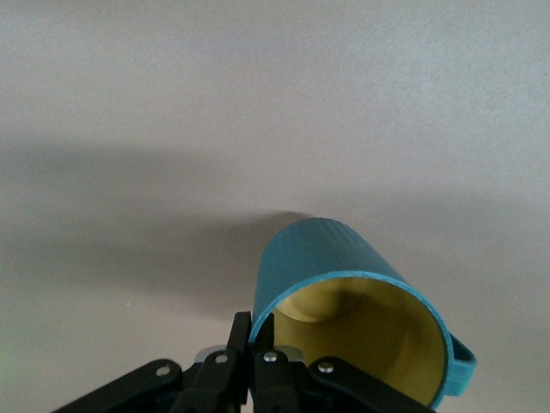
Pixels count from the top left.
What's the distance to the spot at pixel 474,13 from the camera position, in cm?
21.5
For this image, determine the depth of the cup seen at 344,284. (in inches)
8.6
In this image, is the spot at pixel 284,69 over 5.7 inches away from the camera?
yep
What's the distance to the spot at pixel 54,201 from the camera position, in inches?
9.8
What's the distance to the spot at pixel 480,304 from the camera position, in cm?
27.0
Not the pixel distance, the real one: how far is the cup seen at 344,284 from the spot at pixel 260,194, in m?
0.086
